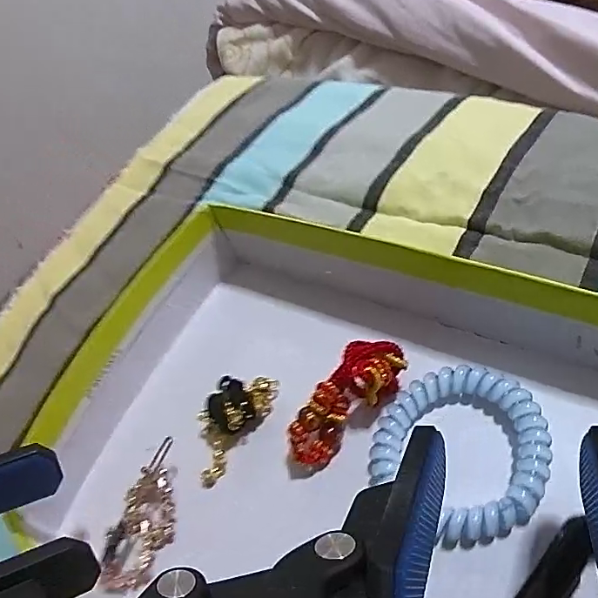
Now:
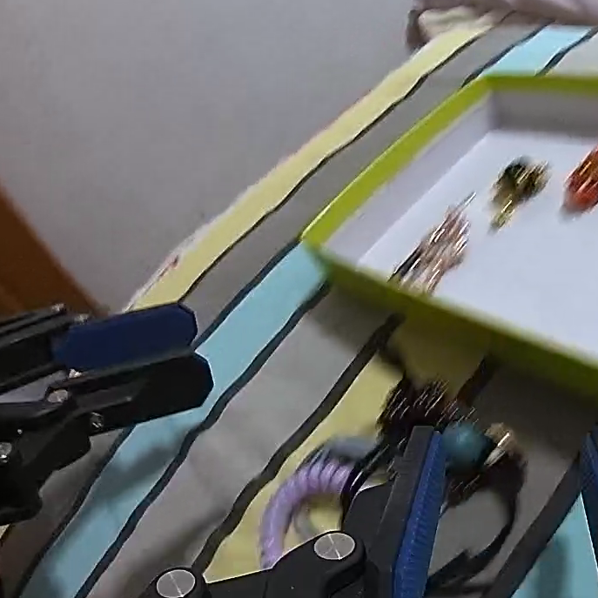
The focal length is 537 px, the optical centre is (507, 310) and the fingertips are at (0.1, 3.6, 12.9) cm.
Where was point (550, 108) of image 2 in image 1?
[289, 261]
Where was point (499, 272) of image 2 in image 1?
[215, 549]
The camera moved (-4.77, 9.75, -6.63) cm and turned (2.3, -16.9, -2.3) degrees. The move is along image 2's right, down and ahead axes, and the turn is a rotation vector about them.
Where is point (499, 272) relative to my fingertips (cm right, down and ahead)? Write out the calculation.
In image 1: (215, 549)
Lens distortion: too large to triangulate
Depth ≈ 22.1 cm
Right of the camera = (x - centre x) * depth / focal length = (499 - 507) * 22.1 / 537 = -0.3 cm
Down from the camera = (y - centre y) * depth / focal length = (272 - 310) * 22.1 / 537 = -1.6 cm
Offset = (right, down, depth) - fingertips = (-0.3, -1.6, 22.1) - (0.1, 3.6, 12.9) = (-0.4, -5.2, 9.2) cm
Between the fingers? no
